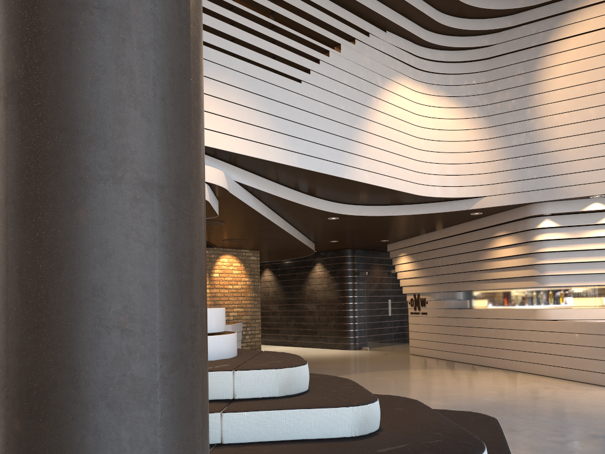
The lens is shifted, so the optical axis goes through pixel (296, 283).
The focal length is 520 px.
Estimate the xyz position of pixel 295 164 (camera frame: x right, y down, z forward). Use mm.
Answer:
(-16, -1406, 6138)

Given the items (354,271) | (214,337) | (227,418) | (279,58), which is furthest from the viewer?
(354,271)

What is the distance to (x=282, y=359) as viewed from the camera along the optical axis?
338 cm

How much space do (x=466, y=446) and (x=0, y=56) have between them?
246cm

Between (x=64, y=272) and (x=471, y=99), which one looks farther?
(x=471, y=99)

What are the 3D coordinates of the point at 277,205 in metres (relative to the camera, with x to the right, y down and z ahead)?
(-0.28, -1.14, 7.60)

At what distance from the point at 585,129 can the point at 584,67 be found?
90 cm

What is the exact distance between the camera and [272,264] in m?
16.0

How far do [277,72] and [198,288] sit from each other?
223 inches

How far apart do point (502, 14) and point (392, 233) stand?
4.51m

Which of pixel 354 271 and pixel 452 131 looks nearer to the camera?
pixel 452 131

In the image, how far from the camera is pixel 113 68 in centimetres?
85

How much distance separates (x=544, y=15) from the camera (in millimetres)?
7676

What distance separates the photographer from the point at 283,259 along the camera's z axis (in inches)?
577

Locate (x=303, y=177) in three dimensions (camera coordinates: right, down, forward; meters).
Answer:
(0.10, -1.36, 6.70)

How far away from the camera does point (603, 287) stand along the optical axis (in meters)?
8.41

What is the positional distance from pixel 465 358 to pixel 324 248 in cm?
491

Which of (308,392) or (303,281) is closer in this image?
(308,392)

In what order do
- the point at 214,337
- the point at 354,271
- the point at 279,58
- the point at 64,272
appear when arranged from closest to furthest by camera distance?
1. the point at 64,272
2. the point at 214,337
3. the point at 279,58
4. the point at 354,271

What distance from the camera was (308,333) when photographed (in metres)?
14.9

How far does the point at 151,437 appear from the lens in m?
0.85

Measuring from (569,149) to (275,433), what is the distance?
688cm

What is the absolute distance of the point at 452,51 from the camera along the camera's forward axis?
8.25 meters
